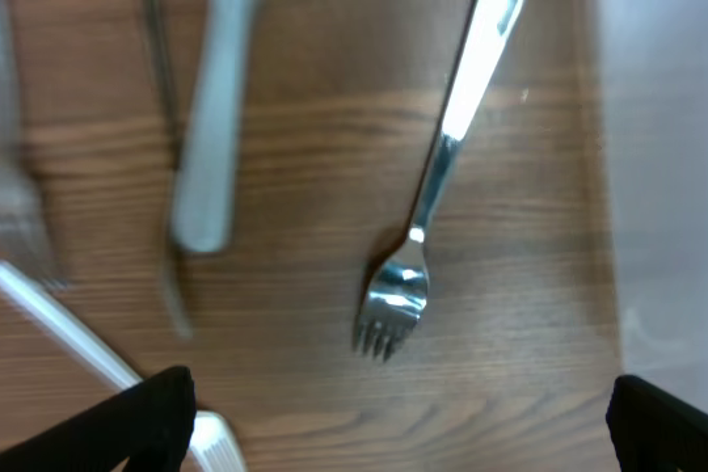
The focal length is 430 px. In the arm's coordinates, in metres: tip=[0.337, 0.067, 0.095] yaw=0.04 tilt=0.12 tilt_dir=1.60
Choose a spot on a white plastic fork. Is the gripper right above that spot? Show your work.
White plastic fork: at (214, 447)
Going straight down, the gripper lands at: (401, 233)
Gap right in the picture ≈ -0.103 m
Gap up in the picture ≈ -0.128 m
Picture right, in the arm's axes = (cos(yaw), sin(yaw)) = (cos(0.04), sin(0.04)) = (0.999, 0.040)
Picture up, in the arm's axes = (-sin(yaw), cos(yaw)) = (-0.040, 0.999)
Move = gap right · picture right + gap up · picture up = -0.103 · (0.999, 0.040) + (-0.128) · (-0.040, 0.999) = (-0.098, -0.132) m
New position = tip + move = (0.337, 0.067) + (-0.098, -0.132) = (0.239, -0.065) m
Length of the move = √((-0.098)² + (-0.132)²) = 0.164 m
Lined up (within 0.02 m)? 0.164 ≥ 0.02, so no
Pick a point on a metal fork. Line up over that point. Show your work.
Metal fork: at (397, 286)
Going straight down, the gripper lands at: (401, 233)
Gap right in the picture ≈ -0.001 m
Gap up in the picture ≈ -0.025 m
Picture right, in the arm's axes = (cos(yaw), sin(yaw)) = (cos(0.04), sin(0.04)) = (0.999, 0.040)
Picture up, in the arm's axes = (-sin(yaw), cos(yaw)) = (-0.040, 0.999)
Move = gap right · picture right + gap up · picture up = -0.001 · (0.999, 0.040) + (-0.025) · (-0.040, 0.999) = (0.000, -0.025) m
New position = tip + move = (0.337, 0.067) + (0.000, -0.025) = (0.337, 0.042) m
Length of the move = √(0.000² + (-0.025)²) = 0.025 m
Lined up already (within 0.02 m)? 0.025 ≥ 0.02, so no
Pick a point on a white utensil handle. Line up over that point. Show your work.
White utensil handle: at (202, 211)
Going straight down, the gripper lands at: (401, 233)
Gap right in the picture ≈ -0.089 m
Gap up in the picture ≈ 0.011 m
Picture right, in the arm's axes = (cos(yaw), sin(yaw)) = (cos(0.04), sin(0.04)) = (0.999, 0.040)
Picture up, in the arm's axes = (-sin(yaw), cos(yaw)) = (-0.040, 0.999)
Move = gap right · picture right + gap up · picture up = -0.089 · (0.999, 0.040) + 0.011 · (-0.040, 0.999) = (-0.089, 0.007) m
New position = tip + move = (0.337, 0.067) + (-0.089, 0.007) = (0.248, 0.074) m
Length of the move = √((-0.089)² + 0.007²) = 0.089 m
Lined up already (within 0.02 m)? 0.089 ≥ 0.02, so no
